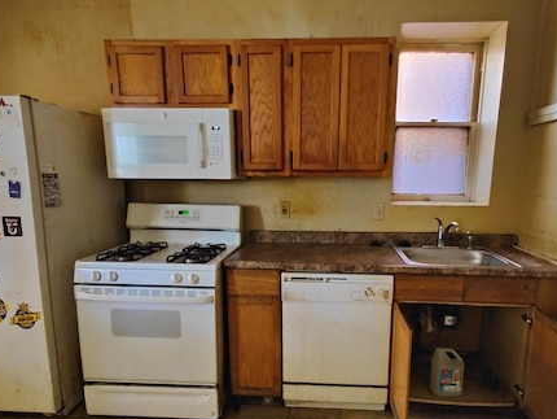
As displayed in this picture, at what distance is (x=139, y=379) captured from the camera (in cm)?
195

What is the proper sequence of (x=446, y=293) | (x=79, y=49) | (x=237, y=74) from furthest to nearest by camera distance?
(x=79, y=49) → (x=237, y=74) → (x=446, y=293)

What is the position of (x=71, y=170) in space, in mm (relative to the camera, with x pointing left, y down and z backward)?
(1181, -210, -2151)

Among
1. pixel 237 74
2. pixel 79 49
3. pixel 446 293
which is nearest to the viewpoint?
pixel 446 293

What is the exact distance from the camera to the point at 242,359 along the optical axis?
1973mm

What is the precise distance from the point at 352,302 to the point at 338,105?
1.19 meters

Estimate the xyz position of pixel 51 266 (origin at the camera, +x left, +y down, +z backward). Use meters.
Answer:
(1.23, 0.33, -1.99)

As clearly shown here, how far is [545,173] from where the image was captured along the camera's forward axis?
194 centimetres

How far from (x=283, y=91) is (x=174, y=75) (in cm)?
68

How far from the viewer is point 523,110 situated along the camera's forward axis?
7.04ft

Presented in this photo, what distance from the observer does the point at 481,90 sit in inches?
92.8

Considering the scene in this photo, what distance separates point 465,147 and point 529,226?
27.9 inches

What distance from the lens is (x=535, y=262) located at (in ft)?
5.83

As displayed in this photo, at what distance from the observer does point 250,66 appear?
2.19 meters

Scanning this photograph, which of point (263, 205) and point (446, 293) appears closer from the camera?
point (446, 293)

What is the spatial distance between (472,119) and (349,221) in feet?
3.79

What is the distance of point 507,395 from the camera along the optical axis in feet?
6.01

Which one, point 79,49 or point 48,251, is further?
point 79,49

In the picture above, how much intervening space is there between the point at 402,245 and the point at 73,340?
217 centimetres

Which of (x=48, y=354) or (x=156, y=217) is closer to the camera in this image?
(x=48, y=354)

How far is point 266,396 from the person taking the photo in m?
1.99

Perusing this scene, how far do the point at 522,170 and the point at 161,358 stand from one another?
2563 millimetres

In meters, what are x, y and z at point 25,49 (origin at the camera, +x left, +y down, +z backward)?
(1.76, -1.10, -2.73)
